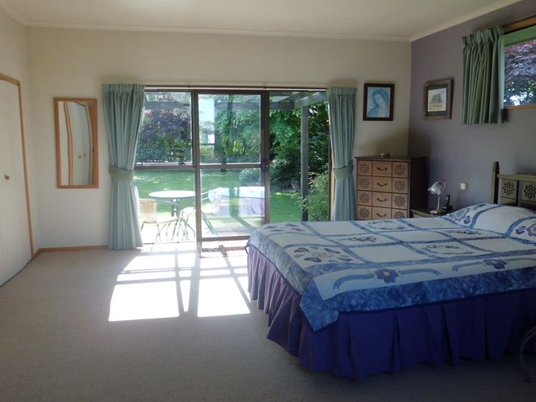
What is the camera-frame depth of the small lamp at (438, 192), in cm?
506.7
